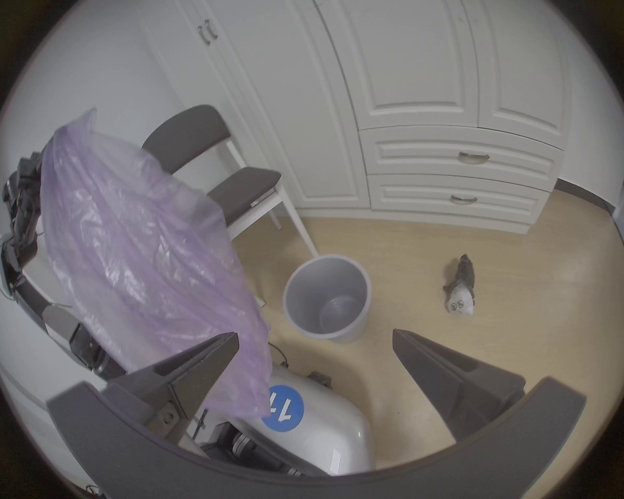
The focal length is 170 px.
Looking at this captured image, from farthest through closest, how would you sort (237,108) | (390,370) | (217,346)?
(237,108), (390,370), (217,346)

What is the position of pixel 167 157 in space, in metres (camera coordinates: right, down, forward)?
(-0.586, -0.375, 0.497)

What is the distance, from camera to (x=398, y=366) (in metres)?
0.419

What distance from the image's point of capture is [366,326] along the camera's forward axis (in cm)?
53.7

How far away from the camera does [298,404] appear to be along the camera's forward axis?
0.252 meters

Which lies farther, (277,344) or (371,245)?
(371,245)

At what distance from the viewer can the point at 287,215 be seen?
1.096 meters

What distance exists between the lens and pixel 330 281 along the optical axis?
21.72 inches

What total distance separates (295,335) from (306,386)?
0.322 m

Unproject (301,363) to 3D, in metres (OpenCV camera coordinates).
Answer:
(-0.034, 0.396, 0.522)

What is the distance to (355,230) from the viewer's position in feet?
2.703

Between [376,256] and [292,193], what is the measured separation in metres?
0.546

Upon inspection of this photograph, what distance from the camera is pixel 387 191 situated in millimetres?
655

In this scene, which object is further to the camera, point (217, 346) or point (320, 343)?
point (320, 343)

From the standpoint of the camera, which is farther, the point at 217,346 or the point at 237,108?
the point at 237,108

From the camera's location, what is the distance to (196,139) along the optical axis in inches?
21.05

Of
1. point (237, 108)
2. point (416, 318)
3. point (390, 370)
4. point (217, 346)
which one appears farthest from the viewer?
point (237, 108)

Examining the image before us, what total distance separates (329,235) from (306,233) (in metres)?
0.220

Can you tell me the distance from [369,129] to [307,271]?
0.518 m

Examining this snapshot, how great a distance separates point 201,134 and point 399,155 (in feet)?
2.577

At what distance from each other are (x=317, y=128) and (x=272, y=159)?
0.283 meters

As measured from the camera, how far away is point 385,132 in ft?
1.535

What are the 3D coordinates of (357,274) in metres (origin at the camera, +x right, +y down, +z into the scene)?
(0.122, 0.065, 0.439)
